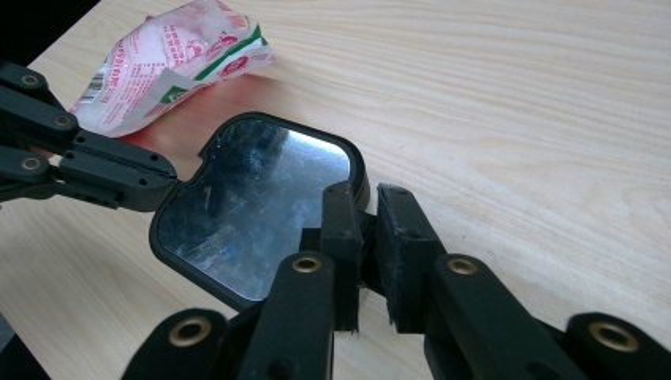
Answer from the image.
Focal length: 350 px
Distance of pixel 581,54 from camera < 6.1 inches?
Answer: no
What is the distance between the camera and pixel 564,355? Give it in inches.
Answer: 1.9
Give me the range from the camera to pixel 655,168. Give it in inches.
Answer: 7.2
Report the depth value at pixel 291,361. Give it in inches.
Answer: 1.9
